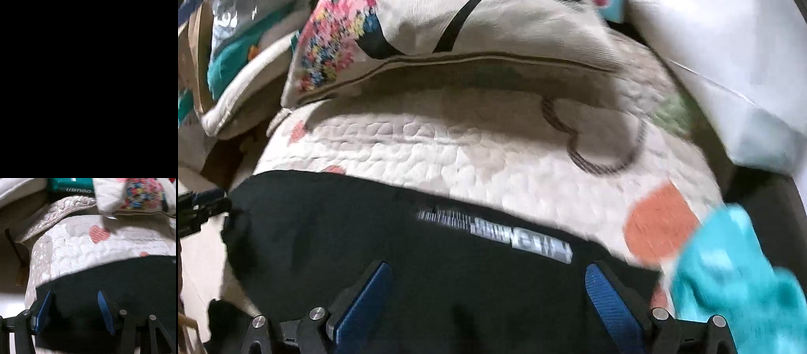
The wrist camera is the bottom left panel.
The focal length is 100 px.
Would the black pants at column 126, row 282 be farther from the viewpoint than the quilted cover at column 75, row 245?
nope
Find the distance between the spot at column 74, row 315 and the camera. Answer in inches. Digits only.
4.5
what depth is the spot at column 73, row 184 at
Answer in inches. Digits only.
7.4
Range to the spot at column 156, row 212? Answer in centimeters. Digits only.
19.7
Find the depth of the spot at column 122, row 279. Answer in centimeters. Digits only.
15.2
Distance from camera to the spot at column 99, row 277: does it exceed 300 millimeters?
nope
